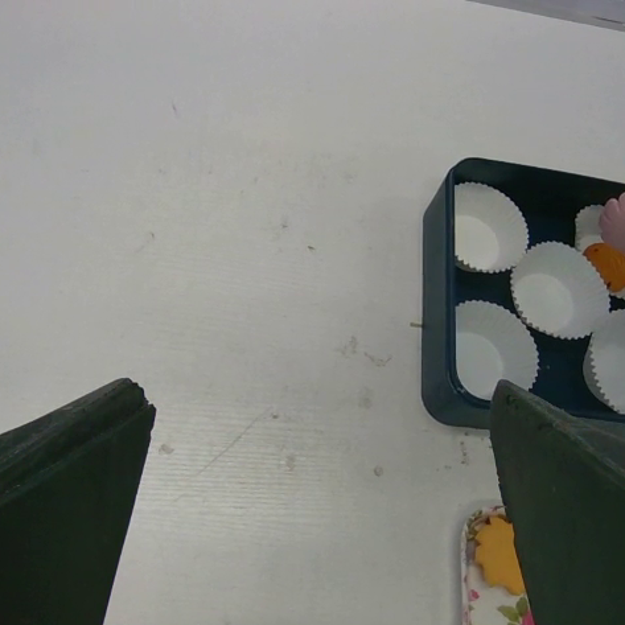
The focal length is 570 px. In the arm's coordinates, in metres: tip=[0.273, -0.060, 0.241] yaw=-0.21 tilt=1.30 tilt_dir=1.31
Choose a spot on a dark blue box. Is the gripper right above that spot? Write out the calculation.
Dark blue box: at (549, 192)
Going straight down, the gripper lands at: (260, 496)
Offset right in the image ≈ 0.204 m
Offset up in the image ≈ 0.231 m
Image right, in the arm's axes = (cos(yaw), sin(yaw)) = (cos(-0.21), sin(-0.21)) = (0.978, -0.208)
Image up, in the arm's axes = (-sin(yaw), cos(yaw)) = (0.208, 0.978)
Move = offset right × image right + offset up × image up = 0.204 × (0.978, -0.208) + 0.231 × (0.208, 0.978) = (0.248, 0.183) m
New position = tip + move = (0.273, -0.060) + (0.248, 0.183) = (0.521, 0.123) m
Length of the move = √(0.248² + 0.183²) = 0.308 m
Lined up (within 0.02 m)? 0.308 ≥ 0.02, so no
